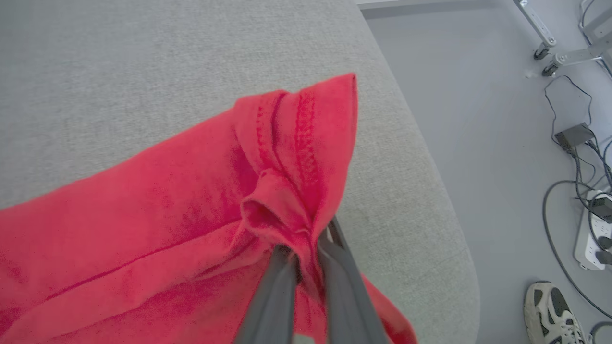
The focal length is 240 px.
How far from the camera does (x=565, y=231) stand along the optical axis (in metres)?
0.599

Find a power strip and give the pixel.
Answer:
[597,228]

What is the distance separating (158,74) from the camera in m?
0.223

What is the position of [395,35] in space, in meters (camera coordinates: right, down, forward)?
(0.276, -0.420, 0.722)

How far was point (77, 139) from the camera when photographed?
0.622ft

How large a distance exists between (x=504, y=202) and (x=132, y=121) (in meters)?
0.789

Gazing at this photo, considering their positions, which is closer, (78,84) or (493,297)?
(78,84)

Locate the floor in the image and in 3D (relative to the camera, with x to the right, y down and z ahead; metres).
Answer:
(479, 94), at (0.510, -0.227, 0.688)

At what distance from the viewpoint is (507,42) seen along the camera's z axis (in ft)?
2.472

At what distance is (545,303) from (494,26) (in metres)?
0.837

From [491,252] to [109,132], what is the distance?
760 mm

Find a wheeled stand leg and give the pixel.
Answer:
[541, 31]

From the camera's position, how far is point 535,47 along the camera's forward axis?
75.8cm

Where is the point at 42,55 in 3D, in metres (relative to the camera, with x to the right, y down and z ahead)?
(-0.261, -0.115, 0.217)

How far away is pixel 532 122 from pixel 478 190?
0.997ft

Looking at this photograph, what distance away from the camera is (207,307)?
0.494 feet

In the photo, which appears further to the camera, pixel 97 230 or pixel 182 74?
pixel 182 74

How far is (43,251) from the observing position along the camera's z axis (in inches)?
5.98

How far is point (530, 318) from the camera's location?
21.23 inches

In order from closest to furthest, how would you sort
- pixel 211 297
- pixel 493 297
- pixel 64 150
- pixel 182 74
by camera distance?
pixel 211 297, pixel 64 150, pixel 182 74, pixel 493 297
